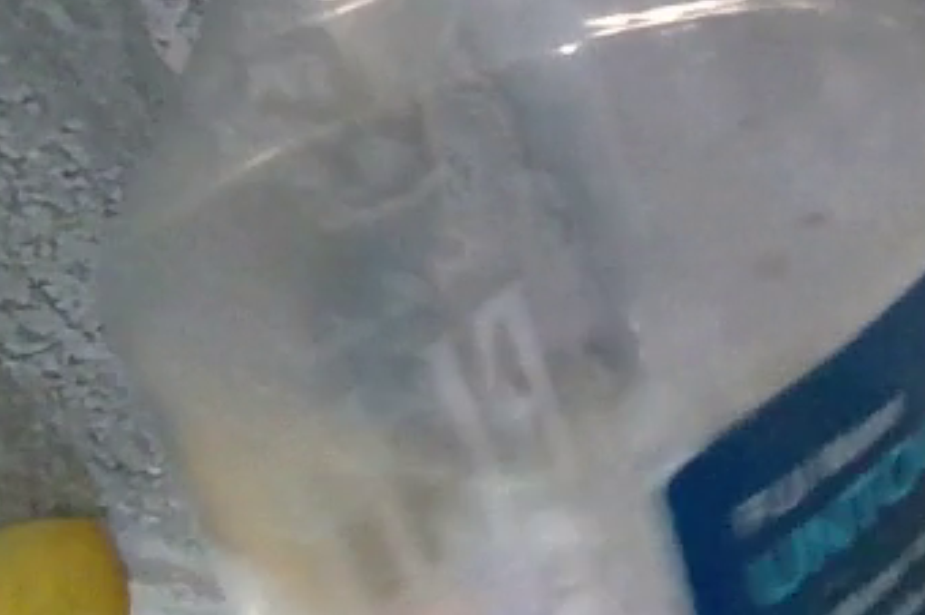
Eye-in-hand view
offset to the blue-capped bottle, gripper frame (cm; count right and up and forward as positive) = 0, 3, -2
